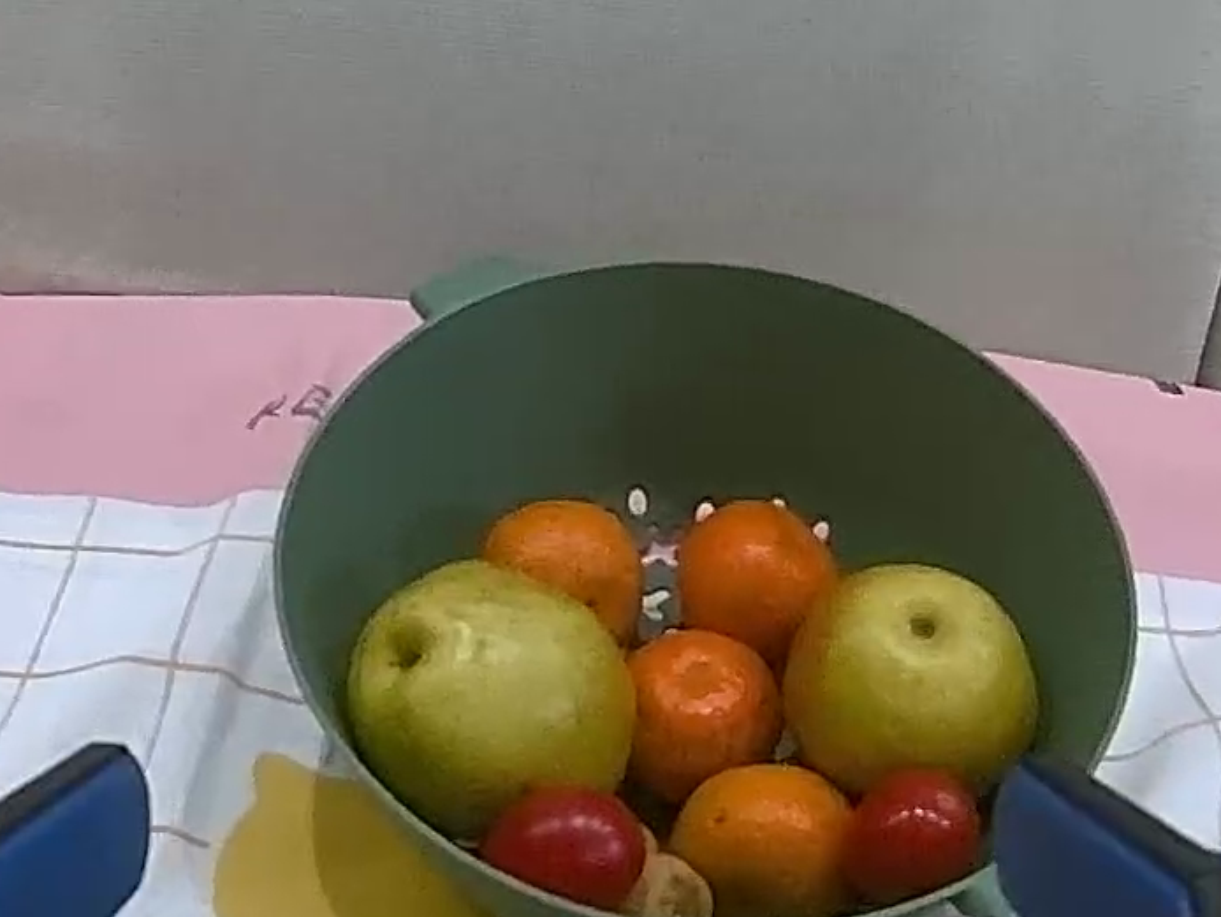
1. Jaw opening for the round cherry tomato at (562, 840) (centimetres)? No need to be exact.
~3 centimetres
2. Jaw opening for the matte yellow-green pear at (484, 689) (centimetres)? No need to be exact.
~6 centimetres
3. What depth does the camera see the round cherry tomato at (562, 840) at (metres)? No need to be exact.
~0.26 metres
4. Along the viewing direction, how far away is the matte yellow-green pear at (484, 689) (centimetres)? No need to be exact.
~28 centimetres
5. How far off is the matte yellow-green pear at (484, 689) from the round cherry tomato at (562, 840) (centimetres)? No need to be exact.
~4 centimetres
